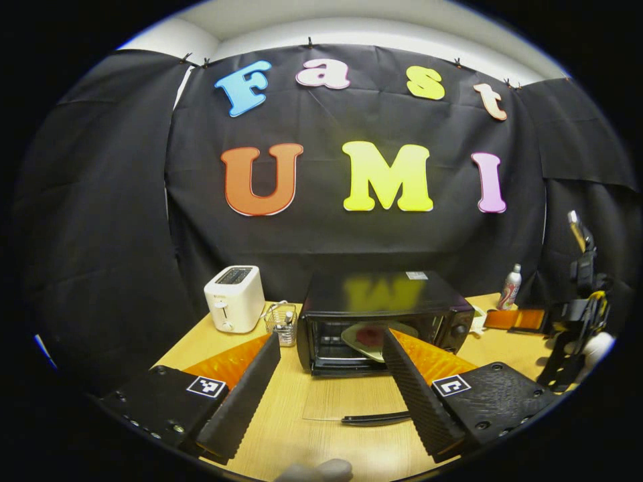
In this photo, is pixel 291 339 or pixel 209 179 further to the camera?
pixel 209 179

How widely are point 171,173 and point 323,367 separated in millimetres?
884

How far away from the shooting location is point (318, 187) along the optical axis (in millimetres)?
683

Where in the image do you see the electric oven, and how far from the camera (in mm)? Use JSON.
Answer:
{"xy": [384, 314], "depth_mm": 306}

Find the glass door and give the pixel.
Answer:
(346,405)

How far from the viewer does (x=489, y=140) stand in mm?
608

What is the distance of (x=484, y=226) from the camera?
67.3cm

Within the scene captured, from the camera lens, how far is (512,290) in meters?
0.444

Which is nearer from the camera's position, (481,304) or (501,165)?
(481,304)

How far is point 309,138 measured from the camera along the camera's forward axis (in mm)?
660

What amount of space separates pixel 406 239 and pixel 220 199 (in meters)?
0.675

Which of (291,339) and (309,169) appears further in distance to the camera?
(309,169)

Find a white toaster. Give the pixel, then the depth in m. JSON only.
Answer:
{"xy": [235, 298], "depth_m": 0.466}

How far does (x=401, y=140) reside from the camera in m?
0.654

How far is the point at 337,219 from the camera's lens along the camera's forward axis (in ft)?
2.282

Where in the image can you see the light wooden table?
(335,435)

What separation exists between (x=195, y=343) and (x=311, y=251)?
0.488 m

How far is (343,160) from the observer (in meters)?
0.669

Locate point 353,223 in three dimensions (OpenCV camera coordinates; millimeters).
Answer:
(106, -64, 695)

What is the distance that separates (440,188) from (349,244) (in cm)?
41.1

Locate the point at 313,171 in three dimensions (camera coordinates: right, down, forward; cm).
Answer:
(-2.7, -26.1, 67.6)

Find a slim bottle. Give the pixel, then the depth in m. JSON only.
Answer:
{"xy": [510, 286], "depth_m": 0.450}

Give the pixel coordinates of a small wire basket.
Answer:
[282, 323]
